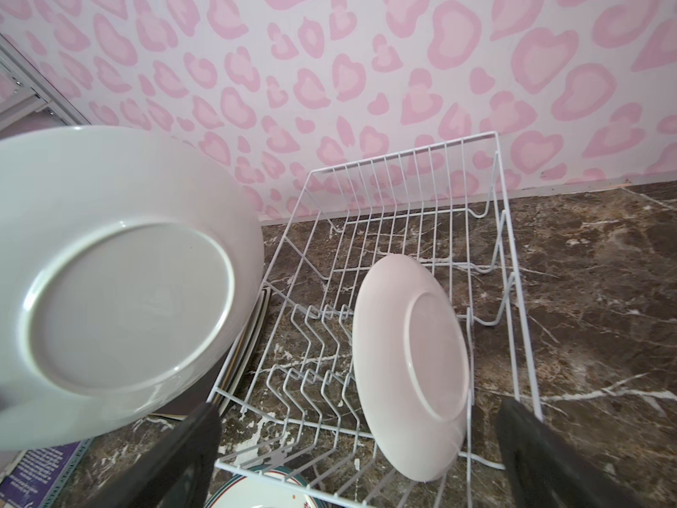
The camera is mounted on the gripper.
Does dragging the larger round plate at (x=109, y=246) leftward take it away from the middle of the image? yes
Suppose the image is cut down the middle and the two halves trade places. Would the larger round plate at (x=109, y=246) then sit in the right-hand half? yes
